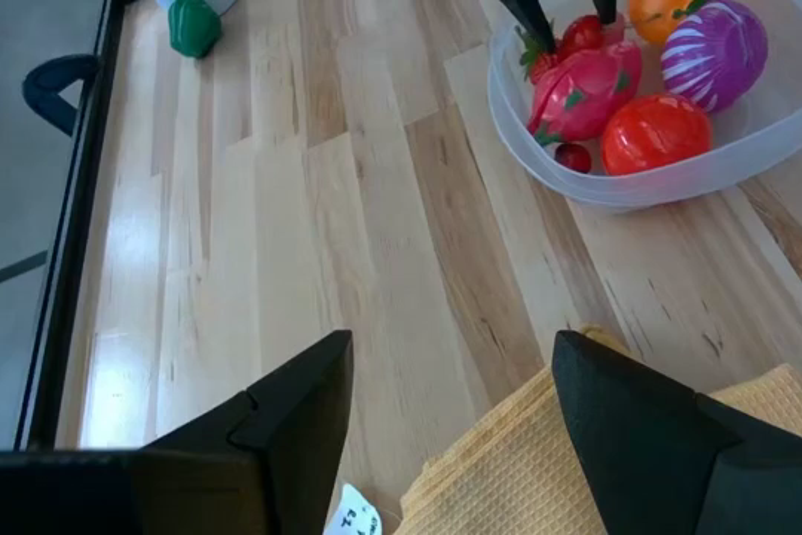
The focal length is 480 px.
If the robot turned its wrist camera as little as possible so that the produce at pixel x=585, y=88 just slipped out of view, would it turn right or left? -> left
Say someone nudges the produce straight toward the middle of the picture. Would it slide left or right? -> left
